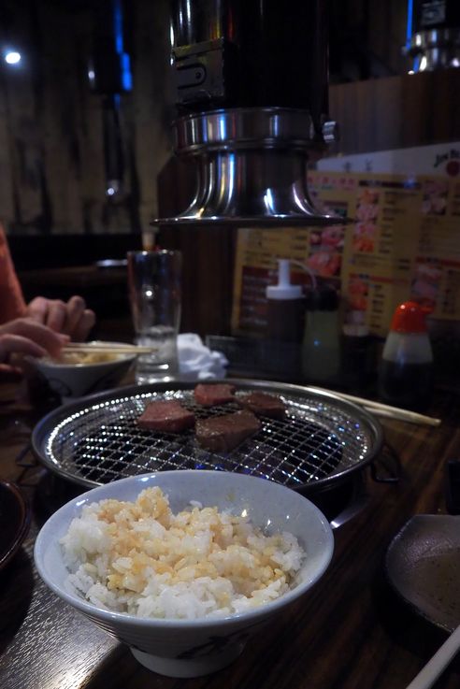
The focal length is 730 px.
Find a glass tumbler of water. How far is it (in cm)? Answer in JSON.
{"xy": [155, 311], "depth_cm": 84.2}
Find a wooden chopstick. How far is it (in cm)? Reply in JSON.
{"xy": [389, 410], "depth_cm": 69.4}
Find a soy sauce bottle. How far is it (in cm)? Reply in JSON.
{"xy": [407, 361], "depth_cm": 72.3}
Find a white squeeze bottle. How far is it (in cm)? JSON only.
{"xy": [285, 307], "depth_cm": 86.4}
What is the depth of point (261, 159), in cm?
53.7
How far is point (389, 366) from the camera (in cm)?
73.4
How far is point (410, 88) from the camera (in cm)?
79.9
